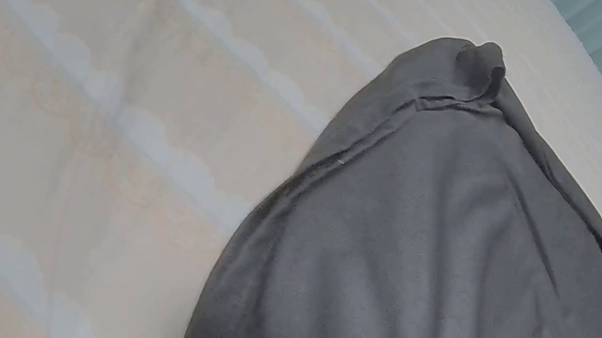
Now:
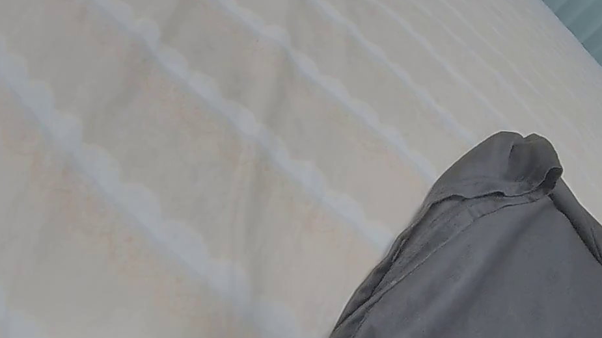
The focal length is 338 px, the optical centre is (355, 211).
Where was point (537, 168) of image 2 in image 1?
[481, 69]
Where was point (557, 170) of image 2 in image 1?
[501, 69]
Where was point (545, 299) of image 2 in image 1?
[479, 201]
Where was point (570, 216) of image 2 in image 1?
[520, 130]
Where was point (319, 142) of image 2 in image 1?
out of view
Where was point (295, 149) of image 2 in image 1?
out of view
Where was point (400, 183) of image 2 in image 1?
[316, 48]
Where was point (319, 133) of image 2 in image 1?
out of view
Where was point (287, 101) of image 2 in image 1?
out of view
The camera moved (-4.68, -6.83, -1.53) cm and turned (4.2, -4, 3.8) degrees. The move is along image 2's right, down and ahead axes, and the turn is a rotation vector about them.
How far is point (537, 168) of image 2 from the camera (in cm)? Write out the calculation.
Same point in image 1: (481, 69)
Lens distortion: too large to triangulate
Depth ≈ 28.4 cm
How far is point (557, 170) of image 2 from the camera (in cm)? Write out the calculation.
Same point in image 1: (501, 69)
Lens distortion: too large to triangulate
Depth ≈ 27.6 cm
